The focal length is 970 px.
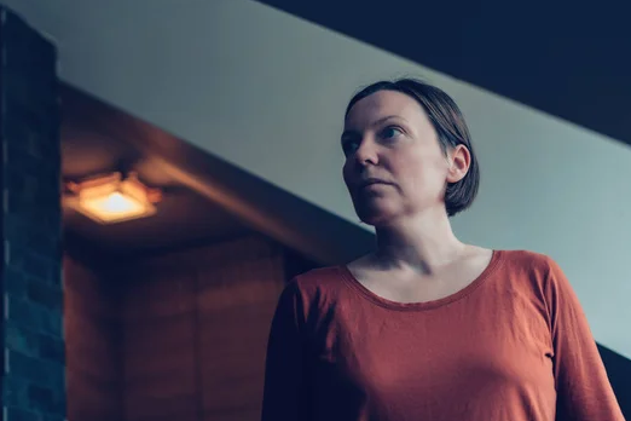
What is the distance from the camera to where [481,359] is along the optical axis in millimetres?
916

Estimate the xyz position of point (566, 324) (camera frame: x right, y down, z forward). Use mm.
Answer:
(252, 115, 983)

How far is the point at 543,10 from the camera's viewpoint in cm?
212

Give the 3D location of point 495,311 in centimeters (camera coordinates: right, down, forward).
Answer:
(18, 10, 95)

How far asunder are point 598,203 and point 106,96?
5.58 ft

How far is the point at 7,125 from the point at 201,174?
0.81 m

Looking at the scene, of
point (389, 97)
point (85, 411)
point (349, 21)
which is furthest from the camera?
point (85, 411)

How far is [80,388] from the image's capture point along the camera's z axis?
5281mm

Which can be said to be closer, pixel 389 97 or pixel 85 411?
pixel 389 97

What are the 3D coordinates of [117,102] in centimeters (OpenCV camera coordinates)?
(-68, -37, 336)

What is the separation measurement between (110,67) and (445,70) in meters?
1.26

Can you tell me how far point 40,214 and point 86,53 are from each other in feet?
2.08

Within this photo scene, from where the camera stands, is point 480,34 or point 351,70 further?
point 351,70

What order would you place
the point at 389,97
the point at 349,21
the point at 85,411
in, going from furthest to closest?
the point at 85,411, the point at 349,21, the point at 389,97

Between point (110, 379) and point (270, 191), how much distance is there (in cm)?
278

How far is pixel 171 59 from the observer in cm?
331

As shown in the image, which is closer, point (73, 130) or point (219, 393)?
point (73, 130)

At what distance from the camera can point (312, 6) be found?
8.62 feet

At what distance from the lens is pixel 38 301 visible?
9.86ft

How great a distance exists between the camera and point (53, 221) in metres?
3.22

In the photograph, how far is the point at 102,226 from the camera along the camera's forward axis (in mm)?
5263

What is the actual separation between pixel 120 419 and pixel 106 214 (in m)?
1.39

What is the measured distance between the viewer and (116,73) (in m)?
3.38
